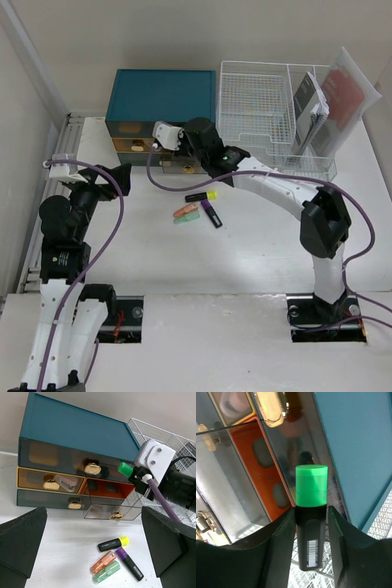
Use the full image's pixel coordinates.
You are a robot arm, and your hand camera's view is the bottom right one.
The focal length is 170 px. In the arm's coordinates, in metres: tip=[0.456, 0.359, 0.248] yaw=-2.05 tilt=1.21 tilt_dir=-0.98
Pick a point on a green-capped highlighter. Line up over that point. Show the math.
Green-capped highlighter: at (311, 484)
Going straight down, the gripper lands at: (312, 509)
Offset right in the picture: about -0.017 m
Offset up in the picture: about 0.020 m
Picture right, in the arm's axes = (cos(yaw), sin(yaw)) = (cos(-2.05), sin(-2.05)) = (-0.461, -0.887)
Picture up, in the arm's axes = (-sin(yaw), cos(yaw)) = (0.887, -0.461)
Move = offset right * picture right + offset up * picture up = -0.017 * (-0.461, -0.887) + 0.020 * (0.887, -0.461) = (0.026, 0.006) m
Goal = tip + move = (0.456, 0.359) + (0.026, 0.006) = (0.482, 0.365) m
Length of the move = sqrt(0.026^2 + 0.006^2) = 0.027 m
Already lined up (within 0.02 m)? 0.027 >= 0.02, so no
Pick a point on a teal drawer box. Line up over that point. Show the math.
Teal drawer box: at (359, 440)
Going straight down, the gripper lands at: (312, 509)
Offset right in the picture: about 0.061 m
Offset up in the picture: about 0.077 m
Picture right, in the arm's axes = (cos(yaw), sin(yaw)) = (cos(-2.05), sin(-2.05)) = (-0.461, -0.887)
Picture up, in the arm's axes = (-sin(yaw), cos(yaw)) = (0.887, -0.461)
Move = offset right * picture right + offset up * picture up = 0.061 * (-0.461, -0.887) + 0.077 * (0.887, -0.461) = (0.040, -0.090) m
Goal = tip + move = (0.456, 0.359) + (0.040, -0.090) = (0.496, 0.269) m
Length of the move = sqrt(0.040^2 + (-0.090)^2) = 0.098 m
Already lined up (within 0.02 m)? 0.098 >= 0.02, so no
